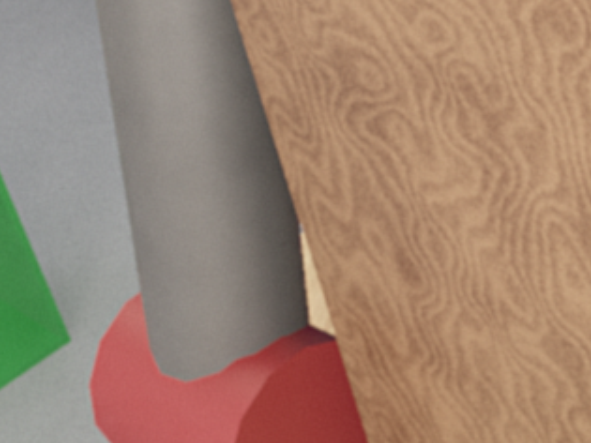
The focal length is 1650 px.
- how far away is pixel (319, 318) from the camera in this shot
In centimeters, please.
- It's roughly 103.0 cm from the lens.
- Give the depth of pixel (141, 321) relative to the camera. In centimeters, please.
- The depth is 77.4 cm.
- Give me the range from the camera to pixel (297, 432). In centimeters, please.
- Pixel (297, 432) sits about 73.4 cm away.
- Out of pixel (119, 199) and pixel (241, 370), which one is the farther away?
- The farther one is pixel (119, 199).
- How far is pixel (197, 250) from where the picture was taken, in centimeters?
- It's about 70.5 cm away.
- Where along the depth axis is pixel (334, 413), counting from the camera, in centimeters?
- Roughly 74.7 cm from the viewpoint.
